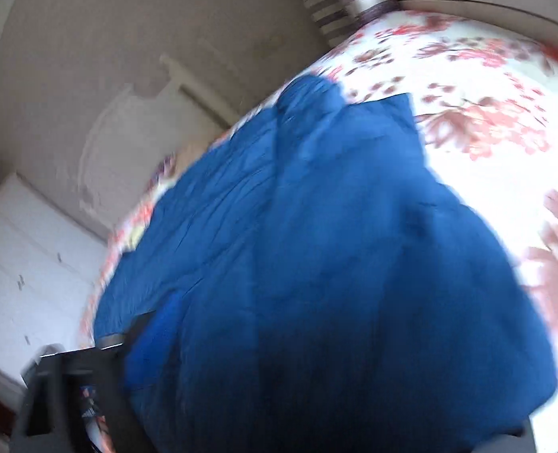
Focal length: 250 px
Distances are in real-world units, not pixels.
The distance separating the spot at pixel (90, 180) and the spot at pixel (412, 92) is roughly 202.0 cm.
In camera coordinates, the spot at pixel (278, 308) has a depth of 10.2 cm.
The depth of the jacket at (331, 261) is 10.1 cm.
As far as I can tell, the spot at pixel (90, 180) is 145.6 cm from the camera.
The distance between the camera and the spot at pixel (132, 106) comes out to 110.2 cm.
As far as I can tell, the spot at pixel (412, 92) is 18.3 cm from the camera.
